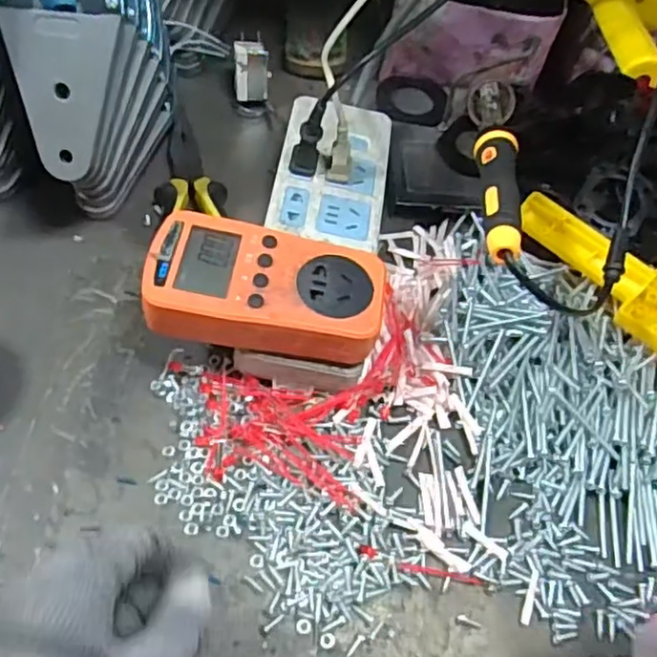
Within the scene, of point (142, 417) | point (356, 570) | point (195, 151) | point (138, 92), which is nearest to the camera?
point (356, 570)

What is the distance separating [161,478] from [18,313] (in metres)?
0.15

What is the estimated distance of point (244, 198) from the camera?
486 millimetres

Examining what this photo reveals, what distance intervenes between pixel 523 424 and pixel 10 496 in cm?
29.4

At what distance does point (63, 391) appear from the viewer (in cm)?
38.9

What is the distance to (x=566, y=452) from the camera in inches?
15.33

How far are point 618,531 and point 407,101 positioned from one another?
352 mm

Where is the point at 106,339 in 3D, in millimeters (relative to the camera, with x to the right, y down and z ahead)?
(-139, 7, 410)

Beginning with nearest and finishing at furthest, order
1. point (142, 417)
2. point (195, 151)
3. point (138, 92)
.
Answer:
1. point (142, 417)
2. point (138, 92)
3. point (195, 151)

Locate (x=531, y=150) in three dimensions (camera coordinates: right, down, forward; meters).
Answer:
(0.159, -0.139, 0.511)

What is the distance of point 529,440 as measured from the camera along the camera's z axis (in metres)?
0.39

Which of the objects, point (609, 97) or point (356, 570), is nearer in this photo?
point (356, 570)

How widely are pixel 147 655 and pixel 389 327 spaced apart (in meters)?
0.23

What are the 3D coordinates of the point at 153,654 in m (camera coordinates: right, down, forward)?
(-0.065, 0.121, 0.244)

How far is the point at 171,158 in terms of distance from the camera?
48.2 centimetres

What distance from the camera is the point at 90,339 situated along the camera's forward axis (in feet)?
1.34

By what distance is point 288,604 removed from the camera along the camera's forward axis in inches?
13.24

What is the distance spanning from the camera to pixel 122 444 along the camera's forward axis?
1.231 feet

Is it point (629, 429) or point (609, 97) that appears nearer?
point (629, 429)

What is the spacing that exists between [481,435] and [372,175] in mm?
196

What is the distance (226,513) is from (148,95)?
0.28 m

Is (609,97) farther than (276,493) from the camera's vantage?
Yes

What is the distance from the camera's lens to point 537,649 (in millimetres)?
341
